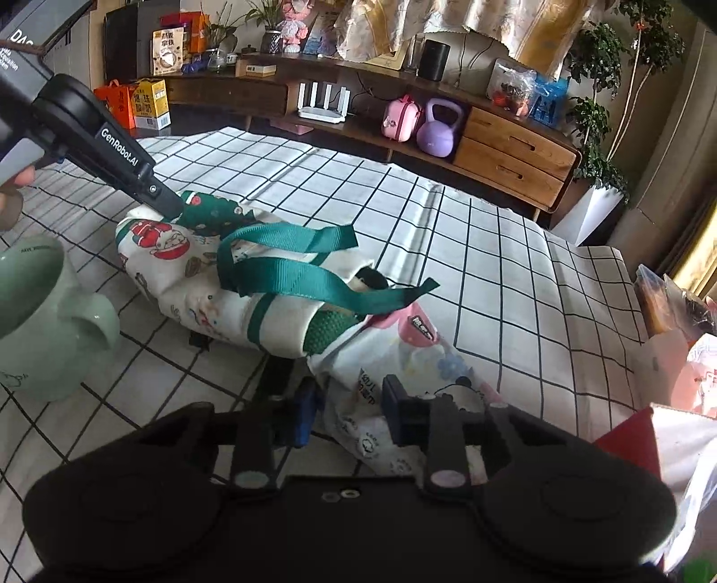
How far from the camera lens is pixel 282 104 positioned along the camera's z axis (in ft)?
4.626

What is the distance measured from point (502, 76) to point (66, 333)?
1.617m

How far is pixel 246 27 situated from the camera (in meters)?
1.390

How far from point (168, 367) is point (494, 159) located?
1.455m

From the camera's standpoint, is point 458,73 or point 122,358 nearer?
point 122,358

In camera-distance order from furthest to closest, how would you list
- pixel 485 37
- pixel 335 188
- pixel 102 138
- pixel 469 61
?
pixel 469 61
pixel 485 37
pixel 335 188
pixel 102 138

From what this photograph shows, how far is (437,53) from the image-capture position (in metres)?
1.210

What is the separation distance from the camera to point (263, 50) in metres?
1.346

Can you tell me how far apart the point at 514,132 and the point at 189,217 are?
4.522 ft

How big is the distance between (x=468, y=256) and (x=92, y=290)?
0.341m

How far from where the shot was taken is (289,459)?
0.161m

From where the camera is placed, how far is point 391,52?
1.270 meters

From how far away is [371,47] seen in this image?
4.182 ft

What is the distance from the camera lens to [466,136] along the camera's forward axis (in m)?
1.231

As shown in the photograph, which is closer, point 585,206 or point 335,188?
point 335,188

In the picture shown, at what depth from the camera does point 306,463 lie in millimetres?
161

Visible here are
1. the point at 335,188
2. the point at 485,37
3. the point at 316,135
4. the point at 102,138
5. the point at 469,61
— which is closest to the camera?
the point at 102,138

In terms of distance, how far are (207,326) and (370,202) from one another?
0.234 m

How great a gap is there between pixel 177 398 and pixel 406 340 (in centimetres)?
13.4

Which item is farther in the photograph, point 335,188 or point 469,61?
point 469,61

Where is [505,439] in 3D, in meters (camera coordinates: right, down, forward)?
(0.036, 0.031, 0.068)

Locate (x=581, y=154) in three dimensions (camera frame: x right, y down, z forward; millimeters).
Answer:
(977, -639, 1066)

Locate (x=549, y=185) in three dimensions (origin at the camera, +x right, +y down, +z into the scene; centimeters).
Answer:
(86.6, -52.4, 121.4)
